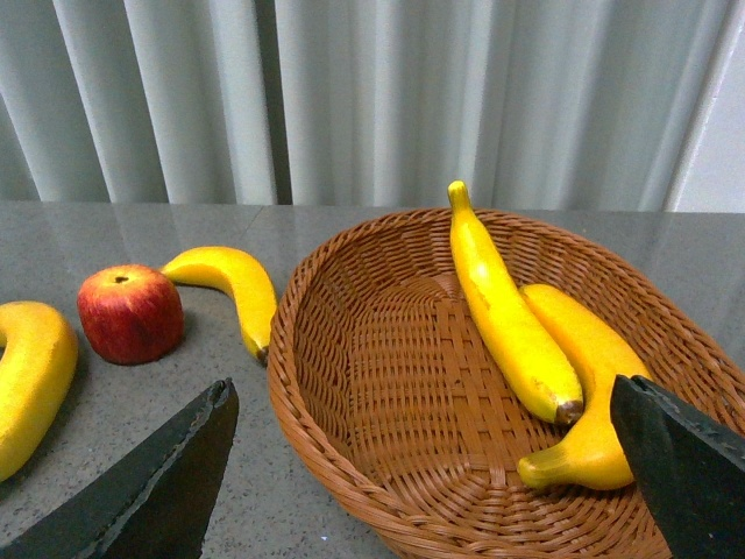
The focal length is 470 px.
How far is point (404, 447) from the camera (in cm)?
26.9
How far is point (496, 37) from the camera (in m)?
0.542
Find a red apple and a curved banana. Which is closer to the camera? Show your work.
Red apple: at (130, 311), depth ≈ 32.4 cm
Curved banana: at (588, 459), depth ≈ 22.5 cm
Compare the depths: 22.5 < 32.4
Answer: curved banana
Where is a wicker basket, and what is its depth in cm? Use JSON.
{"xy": [394, 404], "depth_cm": 29.9}
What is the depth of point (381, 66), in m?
0.560
